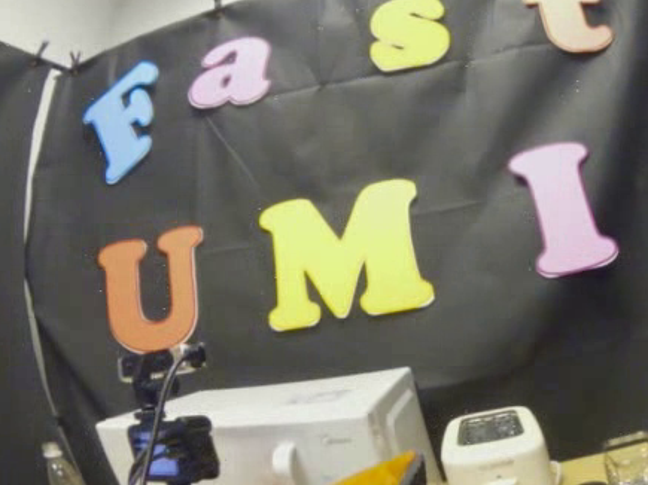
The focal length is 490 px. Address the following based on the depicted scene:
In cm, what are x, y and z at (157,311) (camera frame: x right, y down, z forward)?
(-41.1, 16.9, 107.4)

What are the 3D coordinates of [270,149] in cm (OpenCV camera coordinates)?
(-13.9, -24.4, 111.5)

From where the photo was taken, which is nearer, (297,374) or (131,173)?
(297,374)

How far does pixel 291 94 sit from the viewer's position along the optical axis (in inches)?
44.50

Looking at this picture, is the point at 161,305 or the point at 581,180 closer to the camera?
the point at 581,180

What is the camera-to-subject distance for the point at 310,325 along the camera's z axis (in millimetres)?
986

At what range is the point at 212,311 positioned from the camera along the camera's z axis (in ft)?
3.47

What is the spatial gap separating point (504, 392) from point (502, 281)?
24.3cm

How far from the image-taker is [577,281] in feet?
2.61

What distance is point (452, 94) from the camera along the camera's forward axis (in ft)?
3.25

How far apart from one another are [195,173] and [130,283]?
0.34 m

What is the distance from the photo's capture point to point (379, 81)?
1057 millimetres

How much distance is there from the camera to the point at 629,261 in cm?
76.5

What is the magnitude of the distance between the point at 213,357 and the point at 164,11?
130.5 centimetres

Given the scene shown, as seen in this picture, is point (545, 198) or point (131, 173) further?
point (131, 173)

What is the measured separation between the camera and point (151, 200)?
1.14 meters

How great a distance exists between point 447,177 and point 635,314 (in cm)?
49.7
